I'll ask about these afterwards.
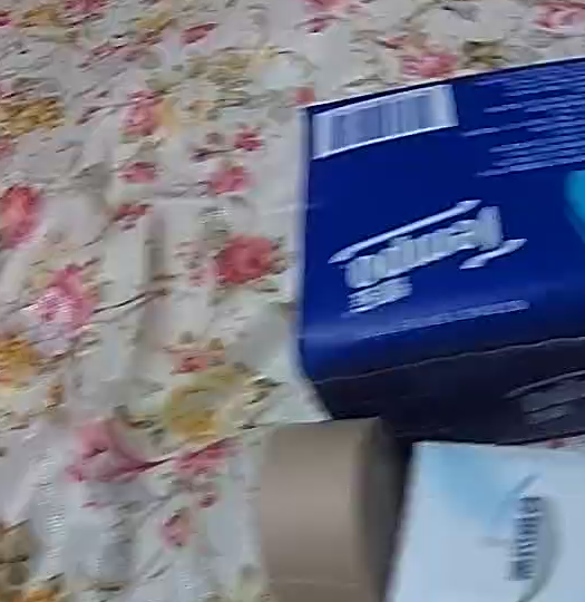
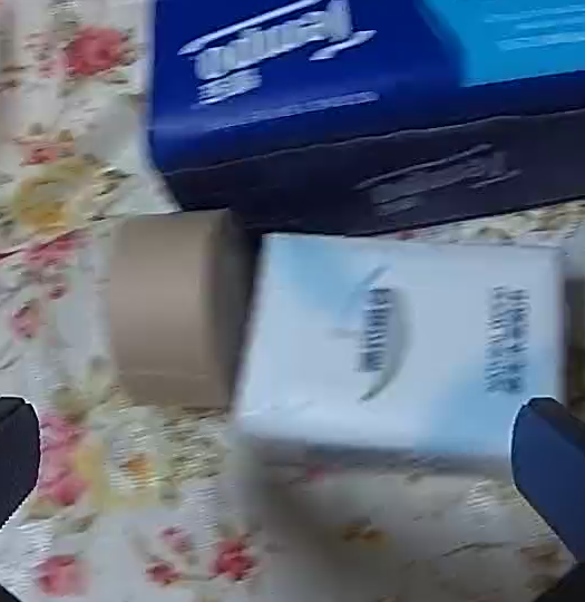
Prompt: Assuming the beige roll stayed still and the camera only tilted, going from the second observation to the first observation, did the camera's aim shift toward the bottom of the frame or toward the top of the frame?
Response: toward the top of the frame

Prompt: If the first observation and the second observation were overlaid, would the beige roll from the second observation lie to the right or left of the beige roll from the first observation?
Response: left

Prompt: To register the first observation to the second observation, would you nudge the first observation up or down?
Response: up

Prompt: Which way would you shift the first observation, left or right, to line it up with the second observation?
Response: left

